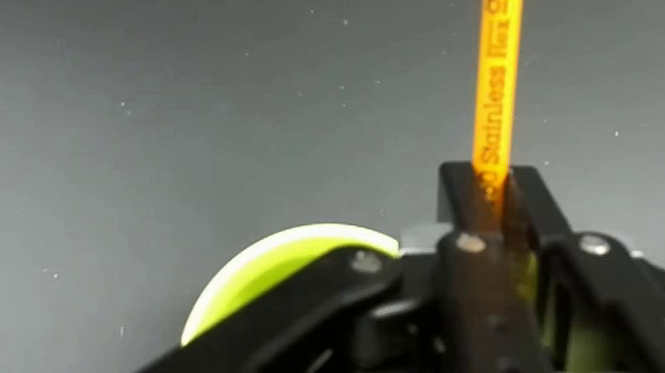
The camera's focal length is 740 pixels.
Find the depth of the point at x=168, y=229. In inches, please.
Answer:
12 in
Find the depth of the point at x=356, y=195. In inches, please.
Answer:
13 in
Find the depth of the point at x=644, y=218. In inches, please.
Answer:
13 in
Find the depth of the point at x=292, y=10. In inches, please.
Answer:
14 in
